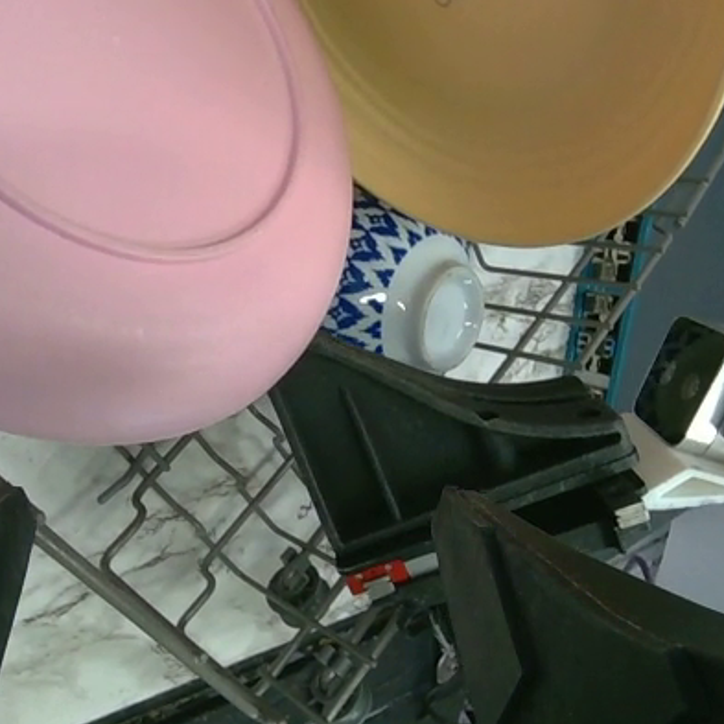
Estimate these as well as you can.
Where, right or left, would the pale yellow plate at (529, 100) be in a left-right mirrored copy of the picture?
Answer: left
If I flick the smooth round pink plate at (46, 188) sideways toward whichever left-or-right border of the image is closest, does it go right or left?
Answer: left
